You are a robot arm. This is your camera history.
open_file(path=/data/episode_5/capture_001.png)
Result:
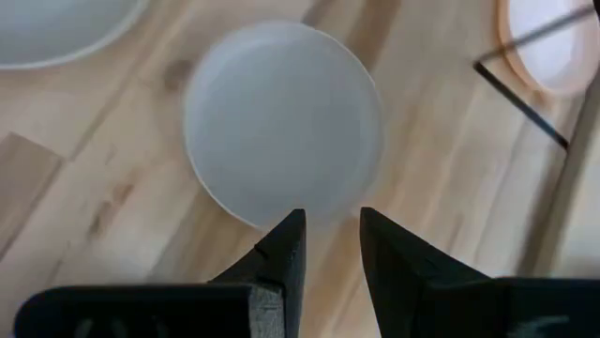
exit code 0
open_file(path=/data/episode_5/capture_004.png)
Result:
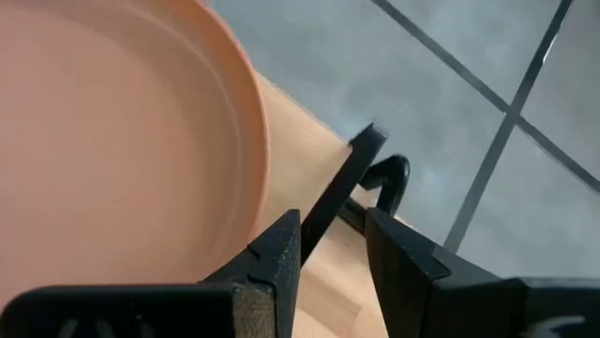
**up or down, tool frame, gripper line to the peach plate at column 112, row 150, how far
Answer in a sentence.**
In the tool frame, the up-or-down offset from the tool line to the peach plate at column 112, row 150 is 1.3 centimetres up.

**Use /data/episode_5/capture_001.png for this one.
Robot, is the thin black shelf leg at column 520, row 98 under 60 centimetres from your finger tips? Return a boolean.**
True

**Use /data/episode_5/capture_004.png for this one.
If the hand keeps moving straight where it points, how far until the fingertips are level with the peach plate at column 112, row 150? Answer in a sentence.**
Moving straight along its axis, the tool tip reaches the level of the peach plate at column 112, row 150 after 4.4 centimetres.

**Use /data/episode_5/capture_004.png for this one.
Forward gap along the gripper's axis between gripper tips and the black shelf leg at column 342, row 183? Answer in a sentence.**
The forward distance from the fingertips along the gripper's pointing direction to the black shelf leg at column 342, row 183 is 3.8 centimetres.

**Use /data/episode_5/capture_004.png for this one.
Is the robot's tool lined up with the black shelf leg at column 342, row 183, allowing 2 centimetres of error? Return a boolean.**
True

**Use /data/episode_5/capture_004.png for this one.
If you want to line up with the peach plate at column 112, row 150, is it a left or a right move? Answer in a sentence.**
To grasp the peach plate at column 112, row 150, the jaws have to slide left.

